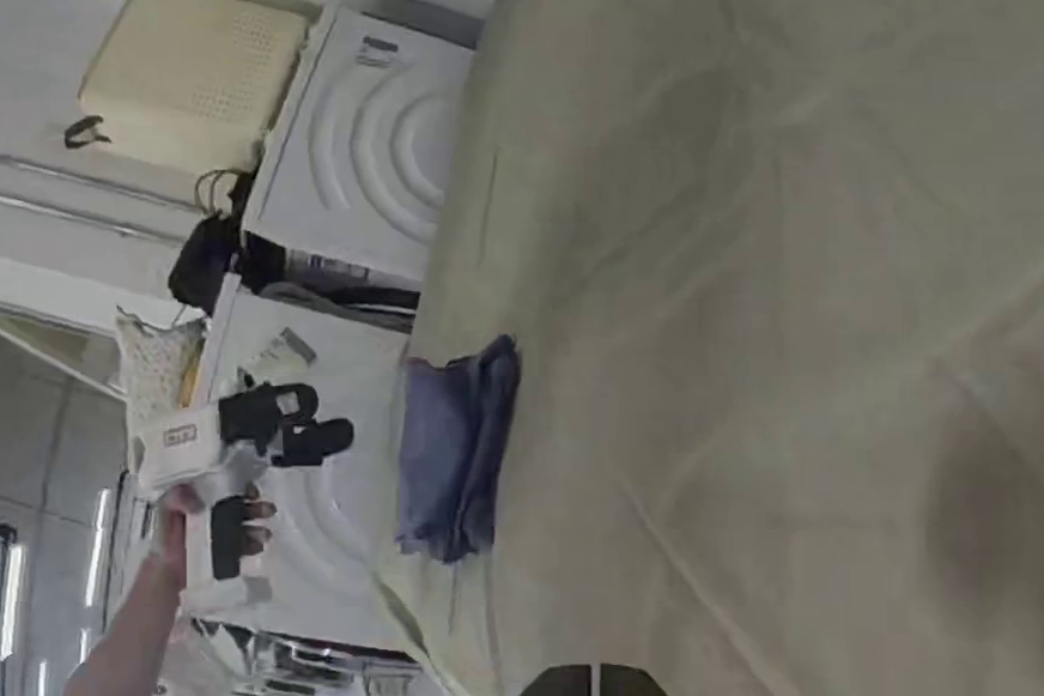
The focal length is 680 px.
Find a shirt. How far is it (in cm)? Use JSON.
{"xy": [457, 443], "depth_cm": 49.5}
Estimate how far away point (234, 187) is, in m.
1.28
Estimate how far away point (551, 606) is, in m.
0.35
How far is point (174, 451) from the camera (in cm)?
56.4
